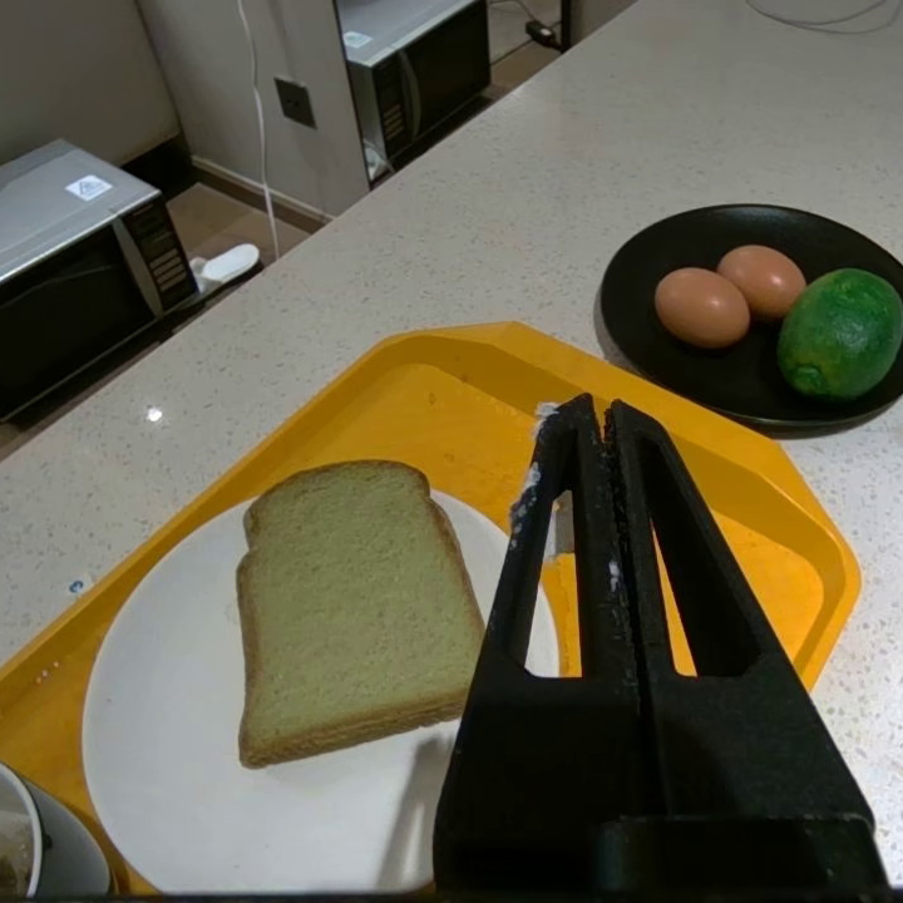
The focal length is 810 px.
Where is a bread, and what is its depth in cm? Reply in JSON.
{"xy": [359, 612], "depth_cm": 35.5}
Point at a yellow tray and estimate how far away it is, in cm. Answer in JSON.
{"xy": [427, 405], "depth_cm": 46.4}
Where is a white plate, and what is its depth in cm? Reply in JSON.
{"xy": [315, 823], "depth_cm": 31.4}
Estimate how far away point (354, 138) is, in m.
1.637
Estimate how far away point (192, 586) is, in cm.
37.0
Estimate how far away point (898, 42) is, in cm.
74.8
